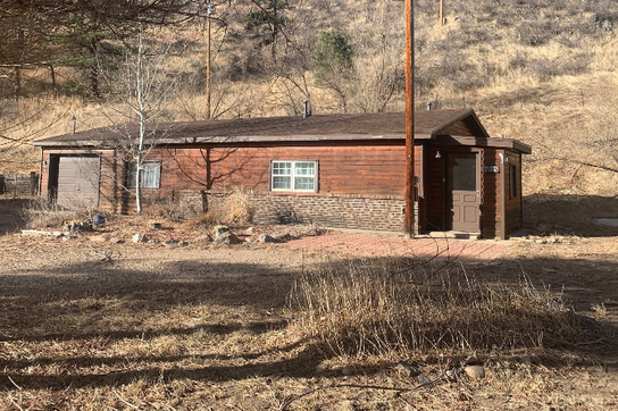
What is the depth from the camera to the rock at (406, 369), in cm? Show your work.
Edge pixels: (397, 363), (418, 375)
True size across the line of sight ≈ 18.7 cm
Size in pixels = √((418 − 397)² + (375 − 363)²) = 24 px
Focal length ≈ 540 px
Depth = focal length × true size / size in pixels = 540 × 18.7 / 24 = 420.8 cm
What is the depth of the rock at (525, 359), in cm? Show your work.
Edge pixels: (515, 358), (538, 361)
True size across the line of sight ≈ 19.1 cm
Size in pixels = √((538 − 515)² + (361 − 358)²) = 23 px
Depth = focal length × true size / size in pixels = 540 × 19.1 / 23 = 448.4 cm
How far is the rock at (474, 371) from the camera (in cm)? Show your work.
Edge pixels: (464, 371), (485, 371)
True size across the line of sight ≈ 15.9 cm
Size in pixels = 485 − 464 = 21 px
Depth = focal length × true size / size in pixels = 540 × 15.9 / 21 = 408.9 cm
